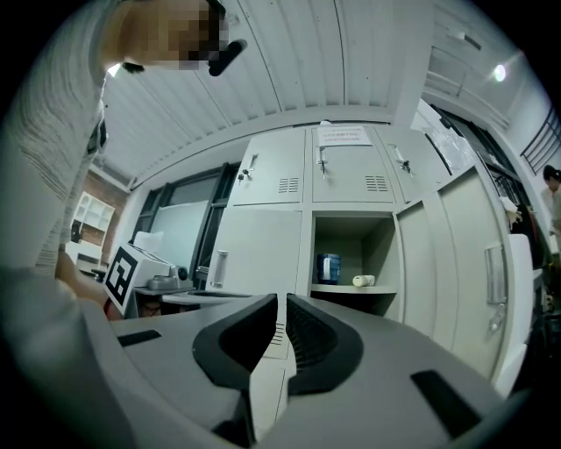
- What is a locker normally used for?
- It is used for storing belongings behind a door that can be locked.
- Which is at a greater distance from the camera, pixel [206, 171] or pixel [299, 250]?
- Pixel [206, 171].
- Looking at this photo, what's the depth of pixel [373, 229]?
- 51.4 cm.
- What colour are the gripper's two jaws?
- Black
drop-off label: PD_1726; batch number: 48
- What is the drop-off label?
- The drop-off label is PD_1726.
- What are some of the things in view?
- Lockers, a gripper, a blue can-like item, a black-and-white marker, people
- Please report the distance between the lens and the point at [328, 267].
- 37.2 cm.
